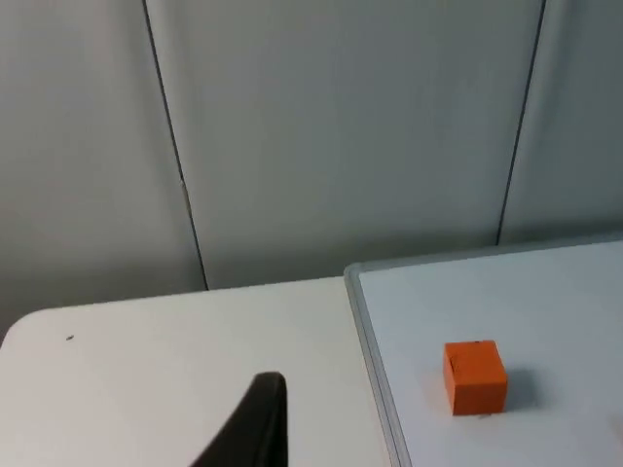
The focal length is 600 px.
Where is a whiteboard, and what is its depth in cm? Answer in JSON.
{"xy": [548, 304], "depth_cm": 70.8}
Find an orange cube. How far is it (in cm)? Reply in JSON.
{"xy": [474, 375], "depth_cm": 56.7}
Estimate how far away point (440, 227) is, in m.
0.799
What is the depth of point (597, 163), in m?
0.752
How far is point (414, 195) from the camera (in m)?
0.764
